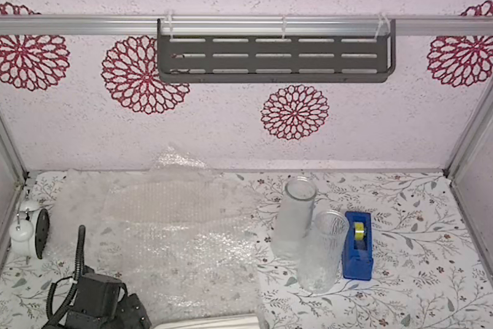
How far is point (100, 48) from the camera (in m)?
1.006
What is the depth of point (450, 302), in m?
0.991
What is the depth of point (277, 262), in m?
1.059
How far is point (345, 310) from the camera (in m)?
0.980
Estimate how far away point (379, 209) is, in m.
1.168
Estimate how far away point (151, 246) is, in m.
1.048
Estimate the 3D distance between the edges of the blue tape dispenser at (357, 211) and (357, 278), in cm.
15.2
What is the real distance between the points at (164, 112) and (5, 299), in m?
0.571
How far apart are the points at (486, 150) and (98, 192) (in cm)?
99.6
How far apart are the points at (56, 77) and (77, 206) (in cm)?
31.4
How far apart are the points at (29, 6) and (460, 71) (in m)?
0.962
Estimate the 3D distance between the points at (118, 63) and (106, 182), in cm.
32.0
